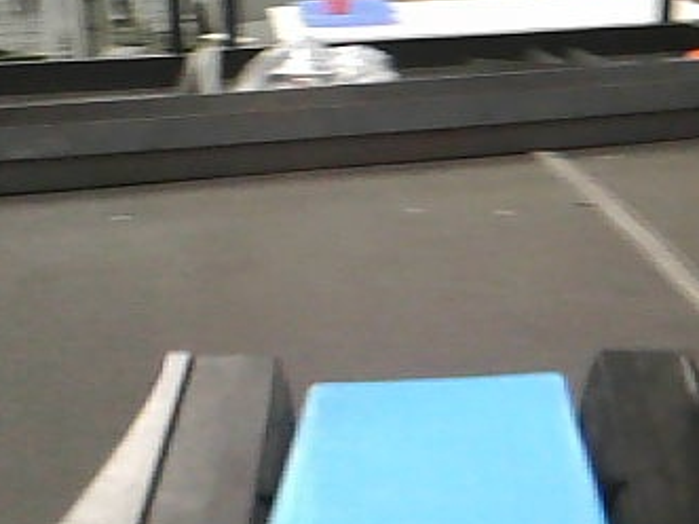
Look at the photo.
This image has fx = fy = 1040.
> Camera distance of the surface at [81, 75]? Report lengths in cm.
That's 182.4 cm.
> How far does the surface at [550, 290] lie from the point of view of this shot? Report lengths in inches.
It's roughly 34.2 in from the lens.
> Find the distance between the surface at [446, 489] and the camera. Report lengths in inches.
Roughly 3.6 in from the viewpoint.
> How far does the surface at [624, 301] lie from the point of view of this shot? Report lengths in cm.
84.0 cm or so.
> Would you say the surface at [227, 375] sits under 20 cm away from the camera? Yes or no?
Yes
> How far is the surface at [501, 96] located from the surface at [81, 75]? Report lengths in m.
Close to 0.926 m.
